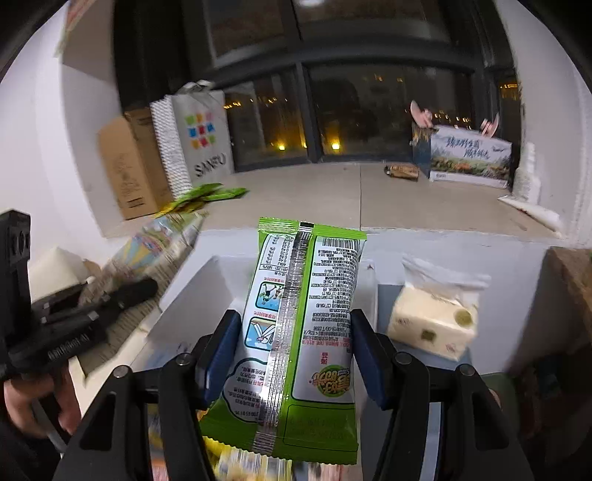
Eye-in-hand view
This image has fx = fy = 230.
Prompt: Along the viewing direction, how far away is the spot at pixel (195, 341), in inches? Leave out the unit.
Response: 13.8

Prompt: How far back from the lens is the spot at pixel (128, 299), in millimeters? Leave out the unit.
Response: 129

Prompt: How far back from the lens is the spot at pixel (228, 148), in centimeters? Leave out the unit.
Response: 89.0

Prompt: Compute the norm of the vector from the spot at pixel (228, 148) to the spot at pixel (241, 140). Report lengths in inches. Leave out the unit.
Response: 2.8

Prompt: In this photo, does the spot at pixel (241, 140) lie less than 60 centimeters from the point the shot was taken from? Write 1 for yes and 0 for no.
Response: 0

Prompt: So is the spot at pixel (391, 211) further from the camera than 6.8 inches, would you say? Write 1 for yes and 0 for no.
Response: 1

